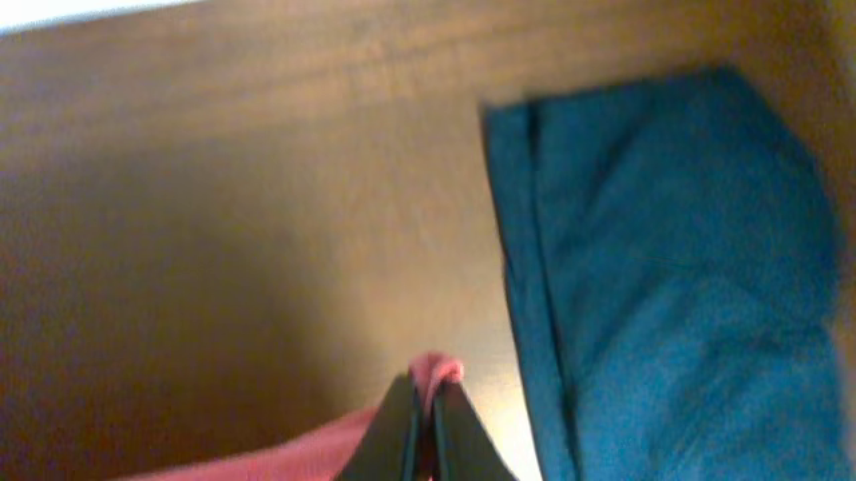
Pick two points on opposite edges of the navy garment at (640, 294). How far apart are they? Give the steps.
Real size ≈ 29.2 cm
Edges: (511, 314), (835, 266)
Apparent size = √((835 - 511)² + (314 - 266)²) = 328 px
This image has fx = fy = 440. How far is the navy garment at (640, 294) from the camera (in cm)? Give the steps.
Depth = focal length · real size / apparent size = 440 · 29.2 / 328 = 39.2 cm
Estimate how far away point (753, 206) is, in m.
0.393
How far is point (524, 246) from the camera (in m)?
0.397
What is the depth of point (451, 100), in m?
0.422
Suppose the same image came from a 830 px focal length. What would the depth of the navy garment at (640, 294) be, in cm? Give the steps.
Depth = focal length · real size / apparent size = 830 · 29.2 / 328 = 73.9 cm
